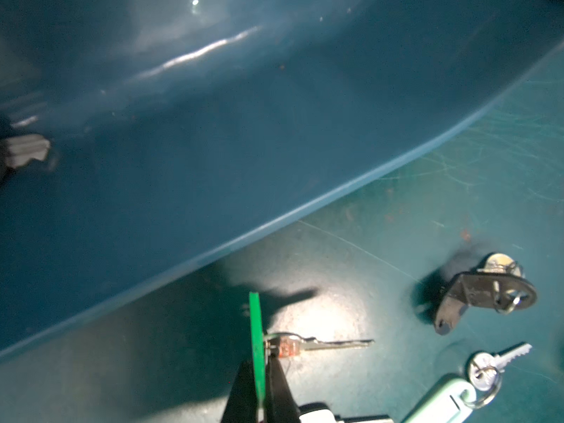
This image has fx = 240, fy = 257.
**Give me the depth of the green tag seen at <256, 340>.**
Somewhere near 0.079 meters.

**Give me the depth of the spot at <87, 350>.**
Somewhere near 0.081 meters.

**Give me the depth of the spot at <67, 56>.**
Somewhere near 0.073 meters.

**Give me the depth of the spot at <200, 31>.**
Somewhere near 0.085 meters.

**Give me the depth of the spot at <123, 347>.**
Somewhere near 0.085 meters.

